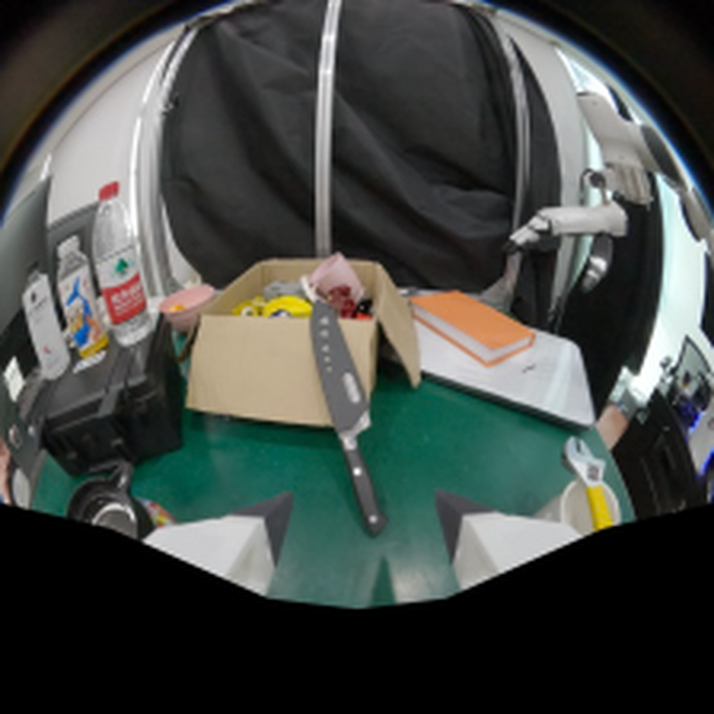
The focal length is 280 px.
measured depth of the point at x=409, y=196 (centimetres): 53.4
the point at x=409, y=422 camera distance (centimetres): 35.6
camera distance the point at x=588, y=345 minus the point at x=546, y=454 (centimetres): 53.2
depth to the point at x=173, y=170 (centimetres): 50.2
